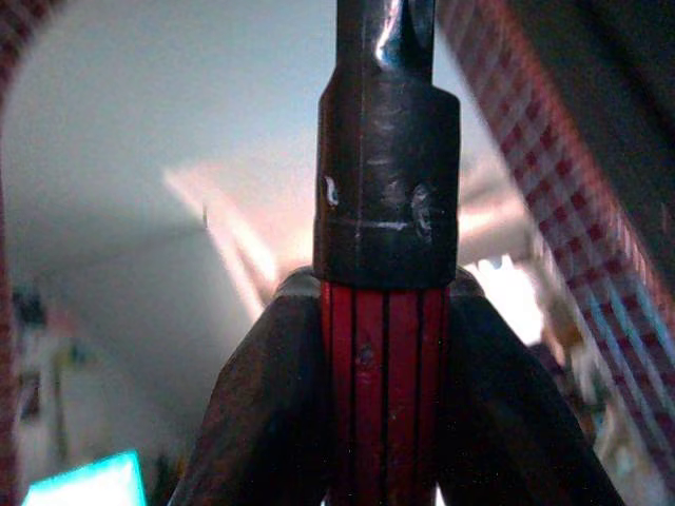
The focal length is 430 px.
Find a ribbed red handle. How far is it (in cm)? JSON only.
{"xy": [383, 336], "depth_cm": 6.3}
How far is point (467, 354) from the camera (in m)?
0.062
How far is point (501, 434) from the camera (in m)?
0.055
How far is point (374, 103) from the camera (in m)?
0.060
